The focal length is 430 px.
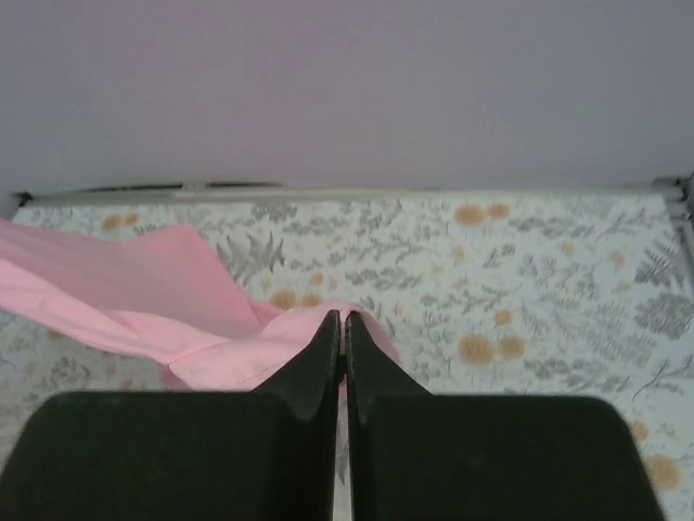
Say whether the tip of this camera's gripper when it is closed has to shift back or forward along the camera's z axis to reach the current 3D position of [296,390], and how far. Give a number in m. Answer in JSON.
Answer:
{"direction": "back", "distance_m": 0.069}

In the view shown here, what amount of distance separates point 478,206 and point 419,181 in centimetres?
10.3

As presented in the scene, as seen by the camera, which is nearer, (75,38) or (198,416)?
(198,416)

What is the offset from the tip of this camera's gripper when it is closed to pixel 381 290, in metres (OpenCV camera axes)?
(0.046, 0.014, 0.423)

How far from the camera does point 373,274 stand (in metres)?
0.588

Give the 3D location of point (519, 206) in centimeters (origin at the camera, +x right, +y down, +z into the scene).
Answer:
(24.3, -8.3, 59.8)

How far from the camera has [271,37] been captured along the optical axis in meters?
0.500

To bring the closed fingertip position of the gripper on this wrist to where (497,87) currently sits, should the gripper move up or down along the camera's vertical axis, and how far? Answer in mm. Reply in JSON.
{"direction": "up", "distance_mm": 232}

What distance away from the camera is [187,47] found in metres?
0.531

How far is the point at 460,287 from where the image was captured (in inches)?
21.70

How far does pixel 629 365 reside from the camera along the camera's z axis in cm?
46.1

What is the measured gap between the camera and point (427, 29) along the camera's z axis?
1.515 ft

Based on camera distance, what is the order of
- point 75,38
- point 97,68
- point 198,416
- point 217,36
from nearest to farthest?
1. point 198,416
2. point 217,36
3. point 75,38
4. point 97,68

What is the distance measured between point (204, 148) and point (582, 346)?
60.8cm

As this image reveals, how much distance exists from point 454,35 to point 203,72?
322 mm

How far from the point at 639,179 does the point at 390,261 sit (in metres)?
0.366

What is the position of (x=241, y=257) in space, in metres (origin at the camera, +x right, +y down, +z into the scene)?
(-0.162, -0.012, 0.649)

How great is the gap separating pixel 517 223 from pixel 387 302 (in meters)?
0.212

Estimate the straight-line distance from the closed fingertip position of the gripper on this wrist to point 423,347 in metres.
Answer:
0.389

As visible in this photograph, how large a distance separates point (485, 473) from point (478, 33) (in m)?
0.519

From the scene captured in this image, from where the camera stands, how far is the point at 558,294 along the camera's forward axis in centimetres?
51.9

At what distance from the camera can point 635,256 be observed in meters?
0.526

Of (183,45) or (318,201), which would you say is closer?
(183,45)

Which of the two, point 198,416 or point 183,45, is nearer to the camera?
point 198,416

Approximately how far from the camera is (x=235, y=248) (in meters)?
0.661

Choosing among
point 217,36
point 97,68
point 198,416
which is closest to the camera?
point 198,416

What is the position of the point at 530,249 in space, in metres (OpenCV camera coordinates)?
(0.242, -0.022, 0.561)
